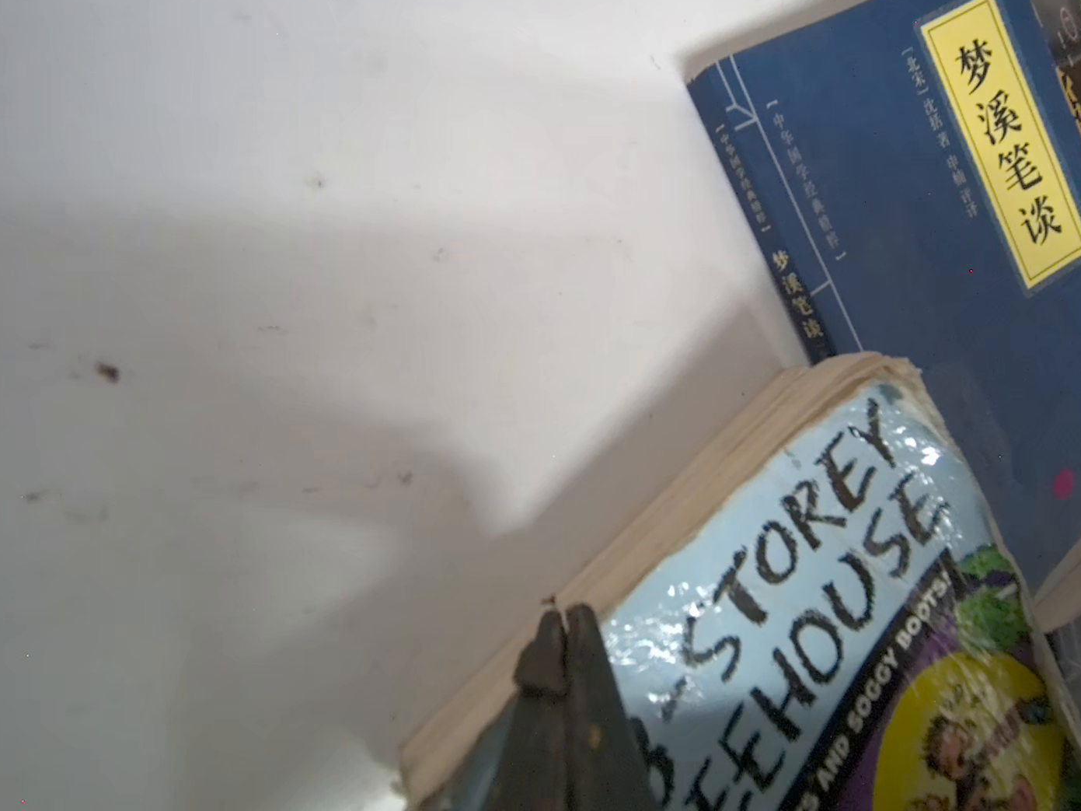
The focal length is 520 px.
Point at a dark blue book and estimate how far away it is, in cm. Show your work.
Pixel: (897, 135)
Edges: (847, 11), (1077, 541)
Size in pixels = √((1077 − 847)² + (541 − 11)²) = 578 px
True size ≈ 18.8 cm
Depth = focal length × true size ÷ size in pixels = 520 × 18.8 ÷ 578 = 16.9 cm
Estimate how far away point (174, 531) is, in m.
0.09
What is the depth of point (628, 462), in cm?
12.5
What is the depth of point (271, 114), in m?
0.10
